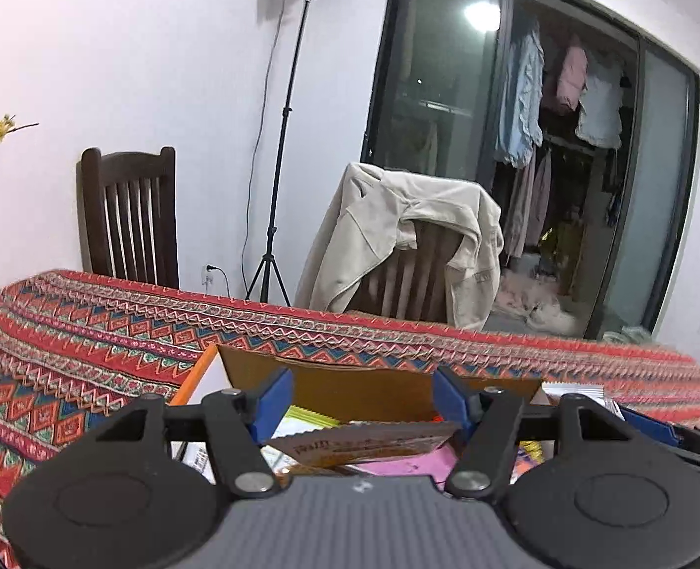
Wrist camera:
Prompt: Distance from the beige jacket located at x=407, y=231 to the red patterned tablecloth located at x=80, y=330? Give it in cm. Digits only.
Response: 87.5

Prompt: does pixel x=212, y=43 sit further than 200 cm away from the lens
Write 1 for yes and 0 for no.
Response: 0

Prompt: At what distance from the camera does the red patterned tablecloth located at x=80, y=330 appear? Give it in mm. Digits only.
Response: 388

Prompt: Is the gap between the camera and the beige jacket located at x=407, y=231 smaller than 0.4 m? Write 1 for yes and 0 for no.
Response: 0

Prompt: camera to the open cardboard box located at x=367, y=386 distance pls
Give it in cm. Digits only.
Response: 32.0

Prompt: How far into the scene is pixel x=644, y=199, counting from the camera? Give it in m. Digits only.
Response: 1.786

